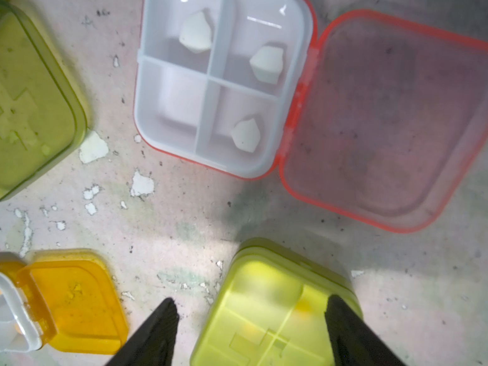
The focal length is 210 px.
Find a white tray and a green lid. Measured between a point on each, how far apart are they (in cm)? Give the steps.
White tray: pixel (207, 108), depth ≈ 8.7 cm
Green lid: pixel (14, 122), depth ≈ 12.4 cm
Offset across the image ≈ 12.0 cm
Depth offset = 12.4 - 8.7 = 3.7 cm
Distance = √(offset across the image² + depth offset²) = √(12.0² + 3.7²) = 12.6 cm
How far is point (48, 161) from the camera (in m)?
0.127
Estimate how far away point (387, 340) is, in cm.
12.2
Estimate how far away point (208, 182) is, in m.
0.116
